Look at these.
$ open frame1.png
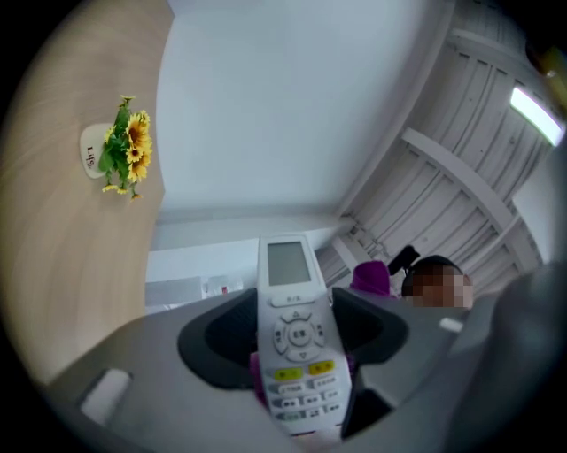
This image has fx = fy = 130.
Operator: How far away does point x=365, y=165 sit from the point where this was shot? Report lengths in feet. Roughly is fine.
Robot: Point x=365, y=165 is at a depth of 4 feet.
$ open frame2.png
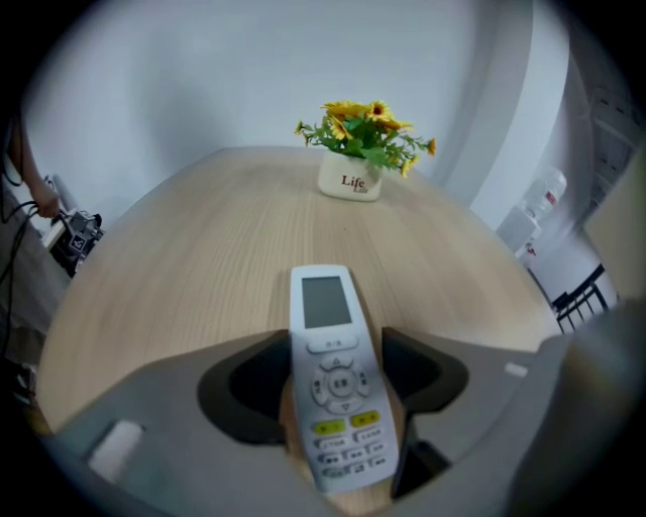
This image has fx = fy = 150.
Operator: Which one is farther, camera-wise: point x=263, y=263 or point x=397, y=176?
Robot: Comparing how far point x=263, y=263 and point x=397, y=176 are from the camera, the farther is point x=397, y=176.
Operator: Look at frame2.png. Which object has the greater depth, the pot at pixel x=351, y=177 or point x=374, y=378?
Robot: Seen from the camera, of the pot at pixel x=351, y=177 and point x=374, y=378 the further one is the pot at pixel x=351, y=177.
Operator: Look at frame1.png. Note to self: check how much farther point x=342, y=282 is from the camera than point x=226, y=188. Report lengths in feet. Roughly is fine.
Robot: The front-to-back separation from point x=226, y=188 back to point x=342, y=282 is 4 feet.
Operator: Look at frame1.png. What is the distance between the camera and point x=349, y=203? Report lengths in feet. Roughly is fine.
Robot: From where the picture was taken, point x=349, y=203 is about 5 feet away.
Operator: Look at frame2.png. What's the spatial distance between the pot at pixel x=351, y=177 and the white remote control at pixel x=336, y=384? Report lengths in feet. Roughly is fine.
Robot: The white remote control at pixel x=336, y=384 lies at a distance from the pot at pixel x=351, y=177 of about 1 foot.
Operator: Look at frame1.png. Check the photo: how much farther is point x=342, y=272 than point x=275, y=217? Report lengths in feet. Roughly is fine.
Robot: The offset in depth of point x=342, y=272 relative to point x=275, y=217 is 3 feet.
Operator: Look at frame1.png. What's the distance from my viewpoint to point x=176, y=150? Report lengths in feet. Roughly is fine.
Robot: Point x=176, y=150 appears at a camera distance of 2 feet.
